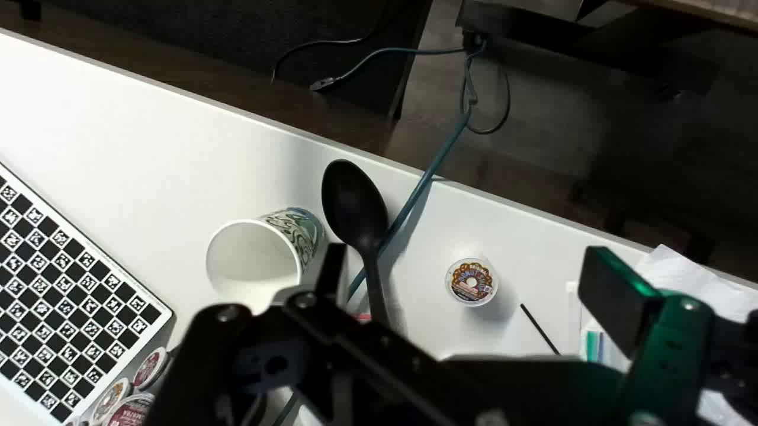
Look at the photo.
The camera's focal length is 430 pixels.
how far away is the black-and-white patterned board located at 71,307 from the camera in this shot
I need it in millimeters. 549
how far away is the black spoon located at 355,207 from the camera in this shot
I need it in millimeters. 417
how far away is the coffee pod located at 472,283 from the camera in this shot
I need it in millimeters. 417
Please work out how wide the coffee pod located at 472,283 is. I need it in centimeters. 4.5
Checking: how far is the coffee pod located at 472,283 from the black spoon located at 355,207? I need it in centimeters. 13.4
